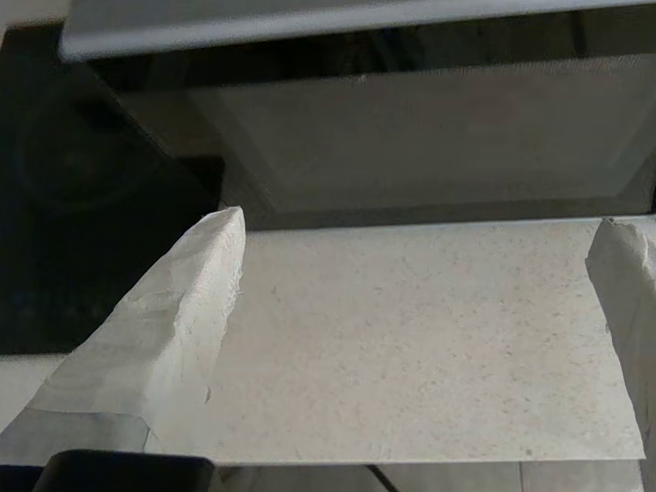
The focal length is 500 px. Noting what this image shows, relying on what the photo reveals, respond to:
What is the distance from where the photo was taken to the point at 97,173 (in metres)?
0.59

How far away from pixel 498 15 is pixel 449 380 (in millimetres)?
304

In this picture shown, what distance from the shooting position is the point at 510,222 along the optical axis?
1.518 feet

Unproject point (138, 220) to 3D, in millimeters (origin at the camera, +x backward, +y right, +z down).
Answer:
(-553, -201, -27)

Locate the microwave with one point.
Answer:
(431,122)

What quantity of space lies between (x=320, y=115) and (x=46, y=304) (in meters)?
0.40

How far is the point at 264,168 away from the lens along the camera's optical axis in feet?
1.24

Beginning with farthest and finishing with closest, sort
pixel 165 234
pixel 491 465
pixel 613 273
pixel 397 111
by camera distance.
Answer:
pixel 165 234, pixel 491 465, pixel 397 111, pixel 613 273

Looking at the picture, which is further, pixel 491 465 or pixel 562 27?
pixel 491 465

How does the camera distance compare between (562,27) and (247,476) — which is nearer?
(562,27)

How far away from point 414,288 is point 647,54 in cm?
27.3

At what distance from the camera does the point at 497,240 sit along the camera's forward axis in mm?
462

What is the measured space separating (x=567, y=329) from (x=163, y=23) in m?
0.38

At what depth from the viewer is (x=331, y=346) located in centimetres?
46.1

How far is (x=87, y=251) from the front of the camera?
0.55 m

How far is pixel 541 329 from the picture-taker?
426 millimetres

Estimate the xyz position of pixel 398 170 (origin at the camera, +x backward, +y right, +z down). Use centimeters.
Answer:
(-37.6, 5.3, -5.7)

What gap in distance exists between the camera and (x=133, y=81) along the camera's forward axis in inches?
11.05
